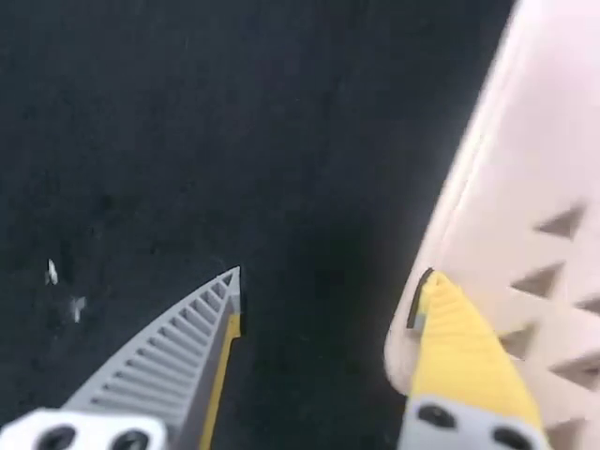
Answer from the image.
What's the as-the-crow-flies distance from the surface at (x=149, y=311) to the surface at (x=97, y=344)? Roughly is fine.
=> ~1 inch
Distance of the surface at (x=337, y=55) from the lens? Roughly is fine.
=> ~6 inches
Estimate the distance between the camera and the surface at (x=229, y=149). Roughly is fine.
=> ~6 inches
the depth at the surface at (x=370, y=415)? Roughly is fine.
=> ~6 inches
